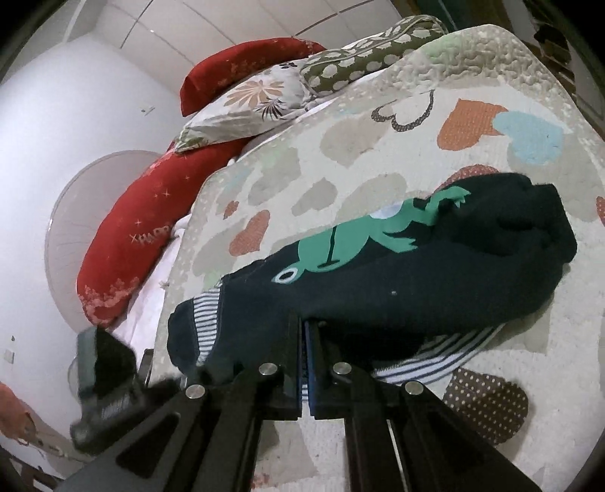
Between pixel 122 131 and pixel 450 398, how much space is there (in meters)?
2.224

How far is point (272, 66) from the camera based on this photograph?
23.11 inches

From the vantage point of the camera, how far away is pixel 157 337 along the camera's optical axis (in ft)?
1.335

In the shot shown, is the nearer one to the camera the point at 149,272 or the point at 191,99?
the point at 191,99

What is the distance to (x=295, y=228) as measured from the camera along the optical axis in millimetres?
291

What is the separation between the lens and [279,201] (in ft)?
1.158

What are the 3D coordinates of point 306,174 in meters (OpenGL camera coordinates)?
(0.013, 0.132, -0.342)

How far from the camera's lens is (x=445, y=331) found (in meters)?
0.109

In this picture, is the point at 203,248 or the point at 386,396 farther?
the point at 203,248

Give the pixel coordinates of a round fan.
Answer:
(72,212)

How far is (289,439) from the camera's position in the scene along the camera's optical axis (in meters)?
0.160

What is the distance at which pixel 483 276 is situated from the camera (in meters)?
0.099

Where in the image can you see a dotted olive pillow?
[359, 61]

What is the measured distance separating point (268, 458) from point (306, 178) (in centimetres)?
35.9

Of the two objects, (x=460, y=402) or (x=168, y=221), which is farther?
(x=168, y=221)

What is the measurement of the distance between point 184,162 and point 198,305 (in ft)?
1.766

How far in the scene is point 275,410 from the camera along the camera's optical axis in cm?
6.3

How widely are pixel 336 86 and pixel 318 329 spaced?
0.579m

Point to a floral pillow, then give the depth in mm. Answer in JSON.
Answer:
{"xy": [250, 102], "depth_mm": 524}

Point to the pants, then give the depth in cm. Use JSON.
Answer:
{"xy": [435, 280], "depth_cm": 11.1}

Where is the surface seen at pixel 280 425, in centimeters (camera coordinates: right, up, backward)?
(-1.6, -15.1, -17.3)
